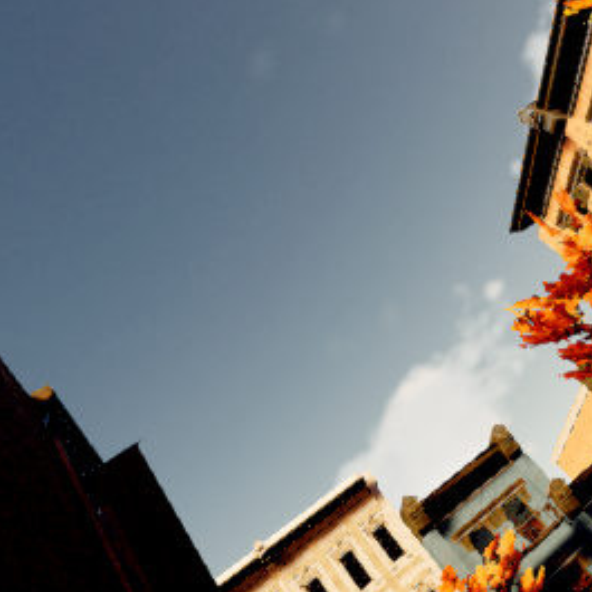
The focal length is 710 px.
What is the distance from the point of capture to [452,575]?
2508 centimetres

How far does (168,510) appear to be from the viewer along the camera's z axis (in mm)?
11462

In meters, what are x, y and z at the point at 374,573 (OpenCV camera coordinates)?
(3.15, 10.29, 28.78)

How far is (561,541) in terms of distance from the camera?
28.2 meters

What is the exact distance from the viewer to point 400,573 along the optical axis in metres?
28.5

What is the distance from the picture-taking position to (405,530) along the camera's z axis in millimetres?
29507

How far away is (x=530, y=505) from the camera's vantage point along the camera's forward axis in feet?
95.3

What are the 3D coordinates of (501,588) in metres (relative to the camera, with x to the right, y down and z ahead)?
(7.23, 9.84, 25.78)

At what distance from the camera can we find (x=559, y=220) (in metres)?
25.1

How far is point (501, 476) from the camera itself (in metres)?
29.8

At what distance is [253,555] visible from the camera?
29109 millimetres

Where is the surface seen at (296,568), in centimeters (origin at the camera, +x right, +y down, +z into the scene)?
(17, 1013, 2900)
